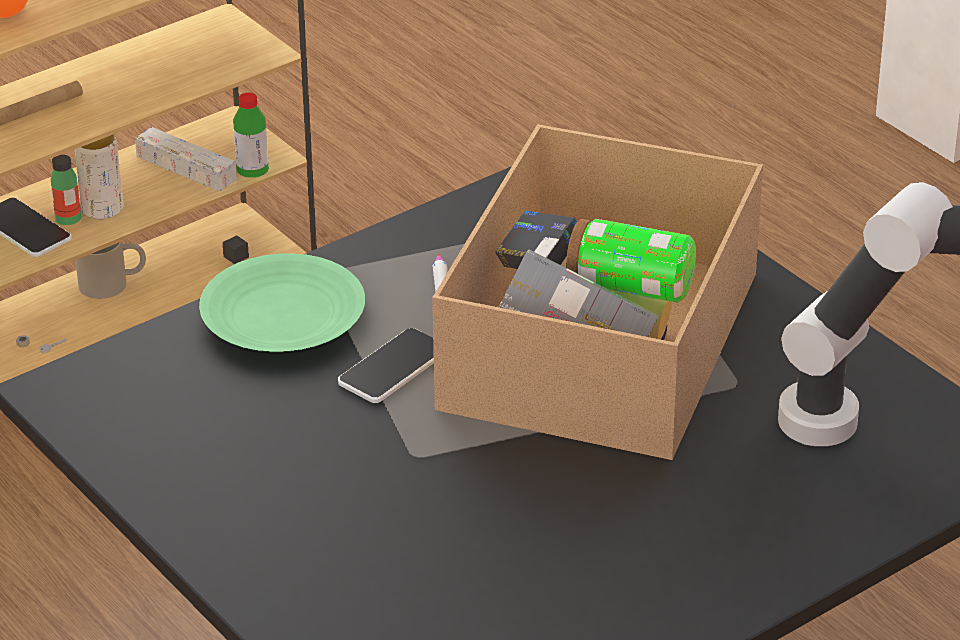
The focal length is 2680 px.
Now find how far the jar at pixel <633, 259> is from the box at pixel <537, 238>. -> 0.14 m
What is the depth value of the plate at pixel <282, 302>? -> 3.44 m
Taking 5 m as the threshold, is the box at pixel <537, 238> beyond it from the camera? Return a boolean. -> false
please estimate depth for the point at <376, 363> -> 3.33 m
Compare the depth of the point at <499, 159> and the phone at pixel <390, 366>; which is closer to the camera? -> the phone at pixel <390, 366>
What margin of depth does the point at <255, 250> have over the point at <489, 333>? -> 1.45 m
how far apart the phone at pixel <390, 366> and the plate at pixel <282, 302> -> 0.20 m
